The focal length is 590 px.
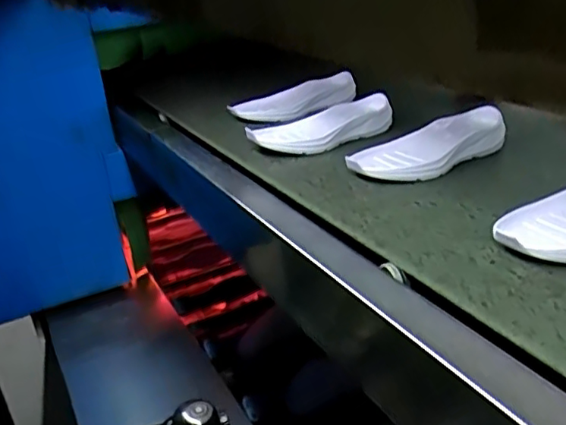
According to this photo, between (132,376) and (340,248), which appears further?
(132,376)

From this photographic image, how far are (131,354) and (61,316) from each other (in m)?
0.144

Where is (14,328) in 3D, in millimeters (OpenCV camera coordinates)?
(-477, 205, 1042)

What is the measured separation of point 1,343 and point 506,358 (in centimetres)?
94.8

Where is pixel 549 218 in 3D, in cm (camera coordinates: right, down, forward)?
(24.4, 0.6, 53.8)

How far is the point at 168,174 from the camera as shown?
1.050 meters

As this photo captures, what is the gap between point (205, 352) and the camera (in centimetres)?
103.2

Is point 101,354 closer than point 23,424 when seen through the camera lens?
Yes

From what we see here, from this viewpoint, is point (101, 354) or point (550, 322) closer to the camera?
point (550, 322)

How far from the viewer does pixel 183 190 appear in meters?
1.063

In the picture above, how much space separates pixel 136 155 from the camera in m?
1.027

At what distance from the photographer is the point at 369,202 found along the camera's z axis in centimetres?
63.9

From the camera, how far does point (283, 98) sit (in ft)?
3.174

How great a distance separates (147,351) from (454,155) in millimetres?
630

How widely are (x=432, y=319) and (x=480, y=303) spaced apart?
0.046 meters

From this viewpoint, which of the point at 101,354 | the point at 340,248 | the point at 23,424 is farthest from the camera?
the point at 23,424

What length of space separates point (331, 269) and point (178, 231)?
992 mm

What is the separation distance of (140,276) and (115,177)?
0.693 feet

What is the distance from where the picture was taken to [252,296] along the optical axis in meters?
1.243

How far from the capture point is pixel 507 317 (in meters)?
0.433

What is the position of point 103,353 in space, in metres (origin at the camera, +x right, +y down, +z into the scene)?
(-0.311, 0.244, 1.017)

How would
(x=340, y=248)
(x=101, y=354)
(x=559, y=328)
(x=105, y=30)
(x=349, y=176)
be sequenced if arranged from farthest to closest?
(x=101, y=354)
(x=105, y=30)
(x=349, y=176)
(x=340, y=248)
(x=559, y=328)

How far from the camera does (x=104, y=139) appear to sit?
3.533ft
